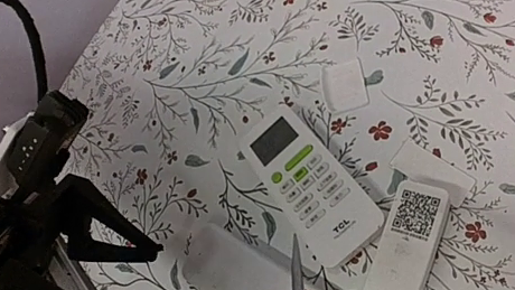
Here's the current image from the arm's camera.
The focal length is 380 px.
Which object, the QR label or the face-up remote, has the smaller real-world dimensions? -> QR label
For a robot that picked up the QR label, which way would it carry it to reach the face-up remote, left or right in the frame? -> left
